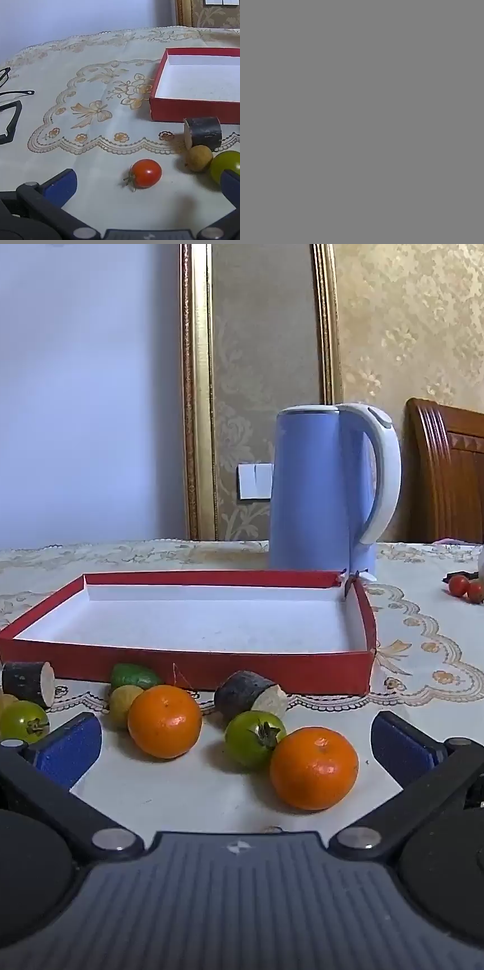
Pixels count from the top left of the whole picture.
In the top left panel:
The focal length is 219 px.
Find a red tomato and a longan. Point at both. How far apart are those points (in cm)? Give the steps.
Red tomato: at (146, 172), depth ≈ 18.7 cm
Longan: at (198, 157), depth ≈ 19.1 cm
Gap across the image ≈ 4.9 cm
Depth gap = 19.1 - 18.7 = 0.4 cm
Distance = √(gap across the image² + depth gap²) = √(4.9² + 0.4²) = 4.9 cm
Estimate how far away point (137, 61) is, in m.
0.445
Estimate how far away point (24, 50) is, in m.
0.703
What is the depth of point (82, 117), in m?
0.296
